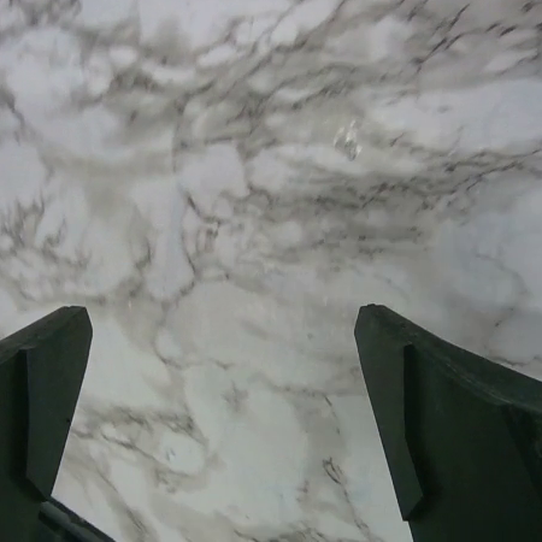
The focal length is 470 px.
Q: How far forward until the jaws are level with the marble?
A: The gripper's remaining advance to be level with the marble is 11.4 cm.
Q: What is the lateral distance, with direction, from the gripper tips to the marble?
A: Seen from the wrist camera, the marble is offset from the fingertips by 0.4 cm to the left.
